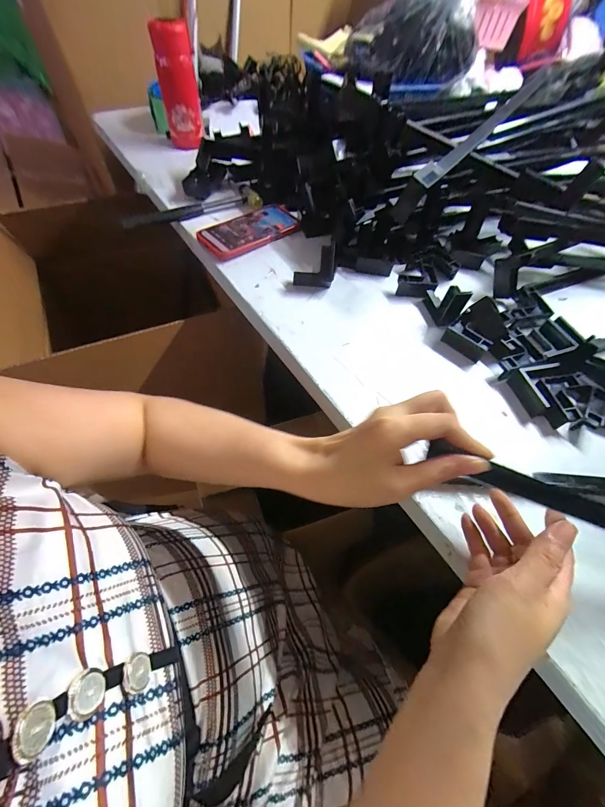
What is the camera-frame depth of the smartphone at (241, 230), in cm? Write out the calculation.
Edges: (206, 248), (294, 216)
Real size across the line of sight ≈ 15.3 cm
Size in the image = √((294 − 206)² + (248 − 216)²) = 94 px
Focal length ≈ 320 px
Distance = focal length × real size / size in the image = 320 × 15.3 / 94 = 52.1 cm
